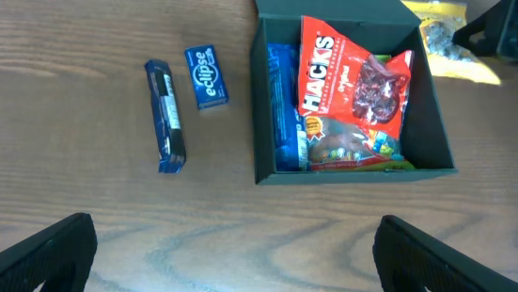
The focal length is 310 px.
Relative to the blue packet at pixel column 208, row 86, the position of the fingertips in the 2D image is lower.
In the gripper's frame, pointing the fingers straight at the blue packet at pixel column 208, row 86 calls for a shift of 3.0 cm left and 5.3 cm down.
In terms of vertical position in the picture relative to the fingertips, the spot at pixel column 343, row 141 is further up.
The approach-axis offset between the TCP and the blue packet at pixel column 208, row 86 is 28.6 cm.
